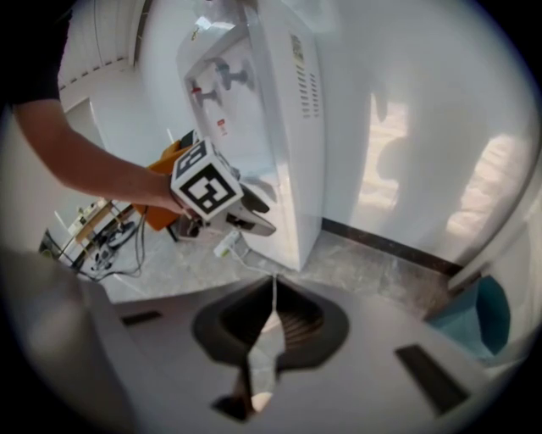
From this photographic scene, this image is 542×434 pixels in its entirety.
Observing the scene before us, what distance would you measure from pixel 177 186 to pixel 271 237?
36.0 cm

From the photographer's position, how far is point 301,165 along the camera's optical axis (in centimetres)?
27.7

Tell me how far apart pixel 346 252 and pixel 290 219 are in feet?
1.37

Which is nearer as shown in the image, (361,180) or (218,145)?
(218,145)

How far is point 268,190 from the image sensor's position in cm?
29.9

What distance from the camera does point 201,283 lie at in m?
0.55

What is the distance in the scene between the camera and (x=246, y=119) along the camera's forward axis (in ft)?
0.79

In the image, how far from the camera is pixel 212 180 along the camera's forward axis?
0.14 metres

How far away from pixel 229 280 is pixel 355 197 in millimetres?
668

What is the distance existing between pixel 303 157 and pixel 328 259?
47.5 centimetres

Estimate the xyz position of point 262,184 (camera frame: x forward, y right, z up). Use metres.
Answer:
(0.295, -0.035, 0.068)

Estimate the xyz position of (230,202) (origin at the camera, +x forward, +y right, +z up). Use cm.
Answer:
(16.6, -6.3, 1.5)

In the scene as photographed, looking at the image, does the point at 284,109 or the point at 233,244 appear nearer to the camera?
the point at 284,109

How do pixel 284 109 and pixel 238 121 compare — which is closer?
pixel 284 109

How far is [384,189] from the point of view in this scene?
0.37 meters

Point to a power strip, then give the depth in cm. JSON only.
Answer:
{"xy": [226, 245], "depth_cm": 68.7}

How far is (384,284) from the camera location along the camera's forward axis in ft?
1.29

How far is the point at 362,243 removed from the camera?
0.56 metres

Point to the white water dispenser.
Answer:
[269, 127]
